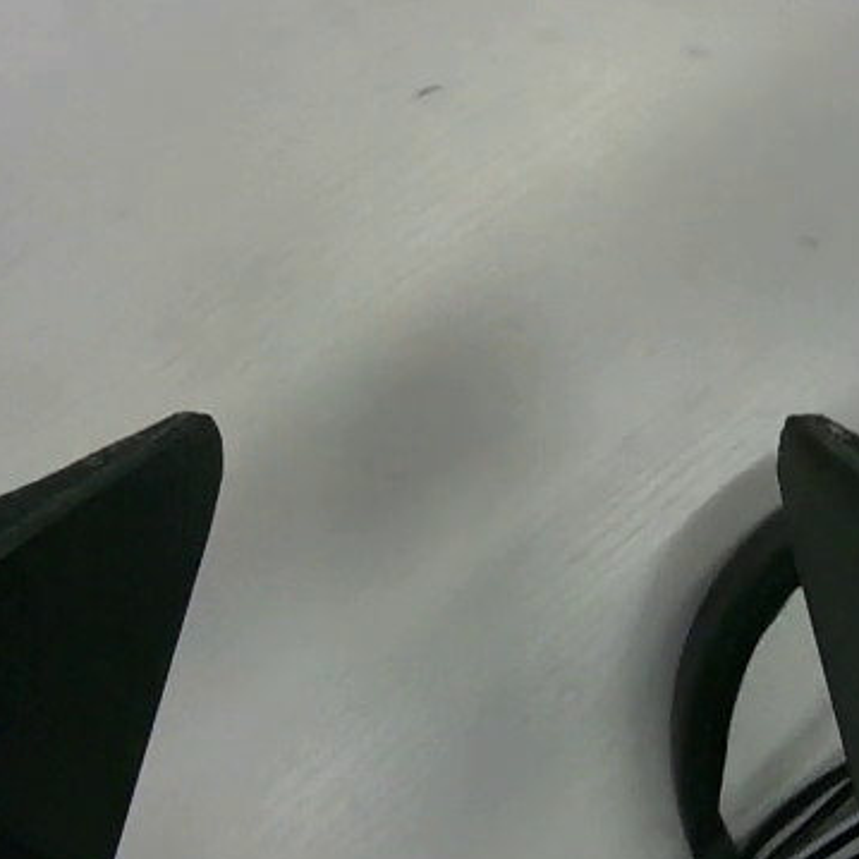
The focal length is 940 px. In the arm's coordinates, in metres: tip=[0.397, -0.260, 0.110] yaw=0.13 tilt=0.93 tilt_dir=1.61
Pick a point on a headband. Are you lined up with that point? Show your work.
Headband: at (714, 678)
Spot straight below the gripper: (466, 407)
Offset right in the image: about 0.062 m
Offset up in the image: about -0.070 m
Image right, in the arm's axes = (cos(yaw), sin(yaw)) = (cos(0.13), sin(0.13)) = (0.992, 0.130)
Image up, in the arm's axes = (-sin(yaw), cos(yaw)) = (-0.130, 0.992)
Move = offset right * image right + offset up * image up = 0.062 * (0.992, 0.130) + (-0.070) * (-0.130, 0.992) = (0.071, -0.061) m
Goal = tip + move = (0.397, -0.260) + (0.071, -0.061) = (0.468, -0.321) m
Distance to move = sqrt(0.071^2 + (-0.061)^2) = 0.094 m
Lined up (within 0.02 m)? 0.094 >= 0.02, so no
